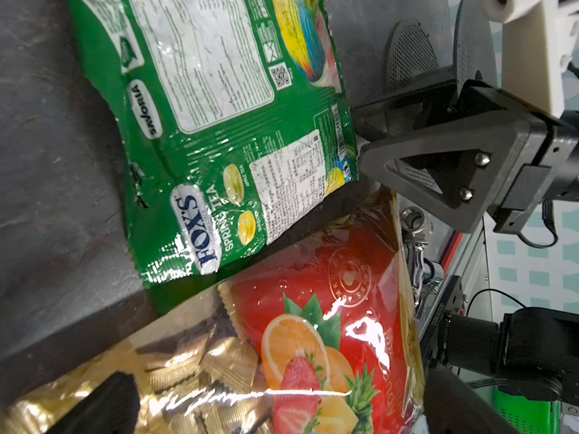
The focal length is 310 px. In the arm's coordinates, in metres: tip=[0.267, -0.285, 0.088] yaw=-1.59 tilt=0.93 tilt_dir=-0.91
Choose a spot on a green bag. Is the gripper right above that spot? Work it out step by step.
Green bag: at (212, 67)
Going straight down, the gripper lands at: (177, 343)
Error right in the image ≈ 0.011 m
Error up in the image ≈ 0.118 m
Image right, in the arm's axes = (cos(yaw), sin(yaw)) = (cos(-1.59), sin(-1.59)) = (-0.019, -1.000)
Image up, in the arm's axes = (-sin(yaw), cos(yaw)) = (1.000, -0.019)
Move = error right * image right + error up * image up = 0.011 * (-0.019, -1.000) + 0.118 * (1.000, -0.019) = (0.118, -0.013) m
New position = tip + move = (0.267, -0.285) + (0.118, -0.013) = (0.385, -0.298) m
Distance to move = sqrt(0.118^2 + (-0.013)^2) = 0.119 m
Lined up (within 0.02 m)? 0.119 >= 0.02, so no
